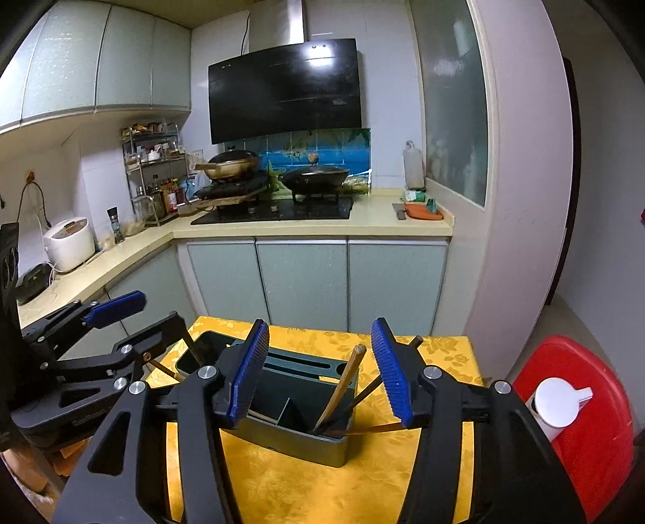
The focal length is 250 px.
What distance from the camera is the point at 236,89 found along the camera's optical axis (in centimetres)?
104.7

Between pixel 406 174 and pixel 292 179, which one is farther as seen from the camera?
pixel 406 174

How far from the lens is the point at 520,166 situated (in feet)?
1.431

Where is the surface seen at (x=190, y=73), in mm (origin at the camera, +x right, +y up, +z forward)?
(-865, 1270, 1115)

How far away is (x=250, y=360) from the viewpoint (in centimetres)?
8.5

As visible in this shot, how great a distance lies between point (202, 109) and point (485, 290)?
1744 millimetres

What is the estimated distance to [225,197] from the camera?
1.041 m

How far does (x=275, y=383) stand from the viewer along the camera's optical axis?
0.255 m

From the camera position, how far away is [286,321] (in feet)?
3.672

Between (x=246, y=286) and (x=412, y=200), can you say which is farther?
(x=412, y=200)

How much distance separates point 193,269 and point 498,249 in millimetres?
1220

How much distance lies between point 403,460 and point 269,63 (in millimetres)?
1555

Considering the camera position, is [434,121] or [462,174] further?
[434,121]

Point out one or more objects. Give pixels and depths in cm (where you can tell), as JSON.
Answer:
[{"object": "white bottle", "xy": [558, 403]}, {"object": "red plastic stool", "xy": [597, 435]}, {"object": "light wooden chopstick", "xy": [343, 387], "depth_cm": 16.0}]

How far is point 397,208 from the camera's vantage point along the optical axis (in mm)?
1054

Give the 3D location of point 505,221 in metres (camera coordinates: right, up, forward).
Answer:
(0.481, 0.112, 0.506)

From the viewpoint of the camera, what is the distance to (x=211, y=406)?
0.061 m

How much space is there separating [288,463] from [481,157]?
803mm
